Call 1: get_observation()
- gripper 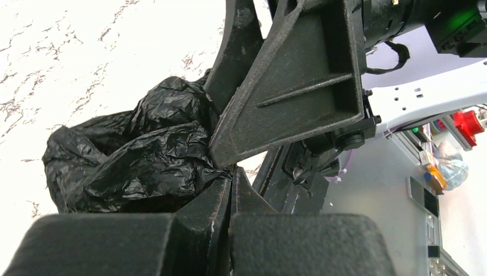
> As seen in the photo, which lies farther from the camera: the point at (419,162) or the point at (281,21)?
The point at (419,162).
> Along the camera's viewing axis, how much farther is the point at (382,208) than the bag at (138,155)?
18.7 inches.
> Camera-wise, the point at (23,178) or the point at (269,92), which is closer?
The point at (269,92).
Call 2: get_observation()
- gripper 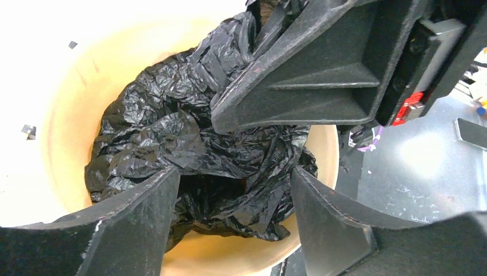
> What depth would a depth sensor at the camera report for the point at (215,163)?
6.8 inches.
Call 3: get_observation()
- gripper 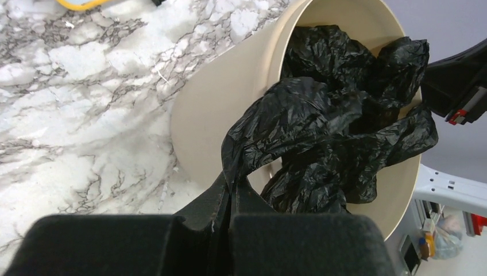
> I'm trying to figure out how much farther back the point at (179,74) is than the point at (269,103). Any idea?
9.4 inches.
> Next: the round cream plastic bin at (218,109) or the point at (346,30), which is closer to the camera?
The round cream plastic bin at (218,109).
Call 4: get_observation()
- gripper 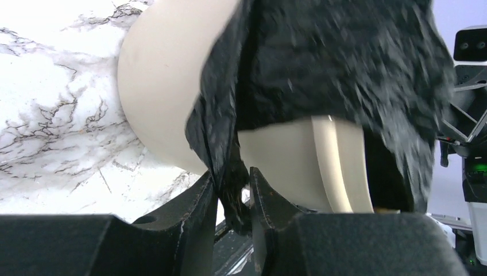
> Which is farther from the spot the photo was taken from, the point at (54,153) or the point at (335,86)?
The point at (54,153).
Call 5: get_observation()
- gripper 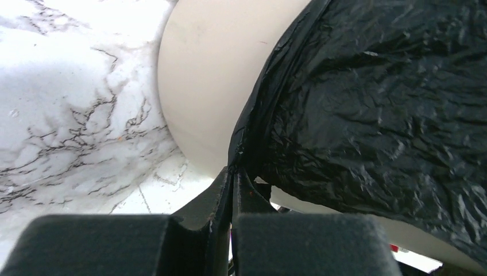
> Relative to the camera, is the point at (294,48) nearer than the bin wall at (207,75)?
Yes.
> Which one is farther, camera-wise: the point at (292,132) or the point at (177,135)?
The point at (177,135).
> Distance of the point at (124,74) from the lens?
7.2 inches.
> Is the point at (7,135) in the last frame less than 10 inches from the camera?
Yes.
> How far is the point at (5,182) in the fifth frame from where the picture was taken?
5.4 inches.
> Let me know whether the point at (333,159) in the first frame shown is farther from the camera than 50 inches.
No.
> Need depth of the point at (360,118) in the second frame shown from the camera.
4.8 inches.
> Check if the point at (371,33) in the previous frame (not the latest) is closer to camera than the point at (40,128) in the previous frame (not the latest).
Yes.
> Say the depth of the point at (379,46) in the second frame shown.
3.9 inches.
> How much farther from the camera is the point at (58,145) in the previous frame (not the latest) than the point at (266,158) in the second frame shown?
2.0 inches.
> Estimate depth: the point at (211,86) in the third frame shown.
9.7 inches.
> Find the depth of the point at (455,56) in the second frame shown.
3.5 inches.
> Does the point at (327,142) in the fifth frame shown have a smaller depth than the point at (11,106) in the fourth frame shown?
Yes.
